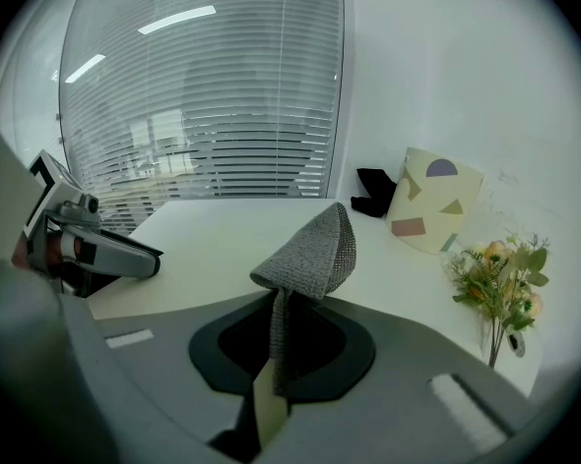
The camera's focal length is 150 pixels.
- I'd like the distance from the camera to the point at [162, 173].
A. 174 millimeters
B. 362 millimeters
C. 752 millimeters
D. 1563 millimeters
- B. 362 millimeters
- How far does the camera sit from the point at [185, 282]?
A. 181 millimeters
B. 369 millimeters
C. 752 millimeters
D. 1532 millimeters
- A. 181 millimeters
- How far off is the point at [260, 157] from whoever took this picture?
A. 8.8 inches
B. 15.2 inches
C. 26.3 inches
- B. 15.2 inches
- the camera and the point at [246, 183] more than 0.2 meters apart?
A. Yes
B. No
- A. Yes
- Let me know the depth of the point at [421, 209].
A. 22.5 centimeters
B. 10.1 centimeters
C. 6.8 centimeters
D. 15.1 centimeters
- A. 22.5 centimeters
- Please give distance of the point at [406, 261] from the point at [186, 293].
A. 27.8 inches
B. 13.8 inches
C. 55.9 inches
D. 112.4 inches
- B. 13.8 inches
